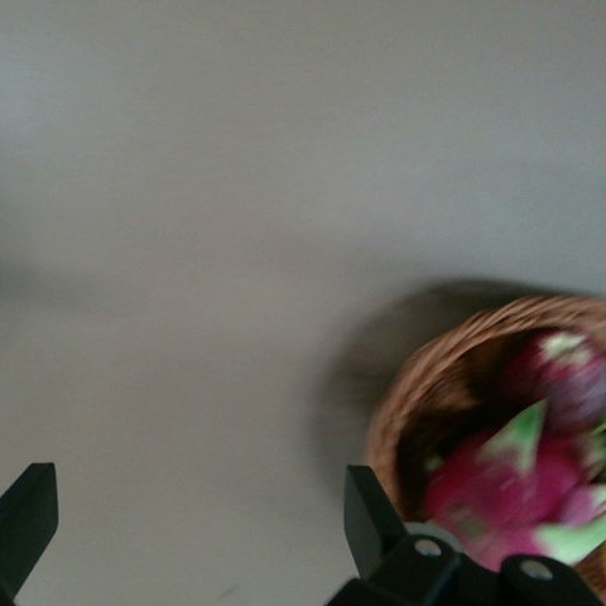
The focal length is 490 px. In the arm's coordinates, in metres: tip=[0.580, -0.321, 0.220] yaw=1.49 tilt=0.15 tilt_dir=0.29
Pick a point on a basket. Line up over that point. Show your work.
Basket: pixel (436, 403)
Spot straight below the gripper: (202, 323)
Error right in the picture ≈ 0.181 m
Error up in the picture ≈ -0.064 m
Picture right, in the arm's axes = (cos(yaw), sin(yaw)) = (cos(1.49), sin(1.49)) = (0.081, 0.997)
Picture up, in the arm's axes = (-sin(yaw), cos(yaw)) = (-0.997, 0.081)
Move = error right · picture right + error up · picture up = 0.181 · (0.081, 0.997) + (-0.064) · (-0.997, 0.081) = (0.078, 0.175) m
Target = tip + move = (0.580, -0.321) + (0.078, 0.175) = (0.658, -0.146) m
Length of the move = √(0.078² + 0.175²) = 0.192 m
Lined up before moving (within 0.02 m)? 0.192 ≥ 0.02, so no
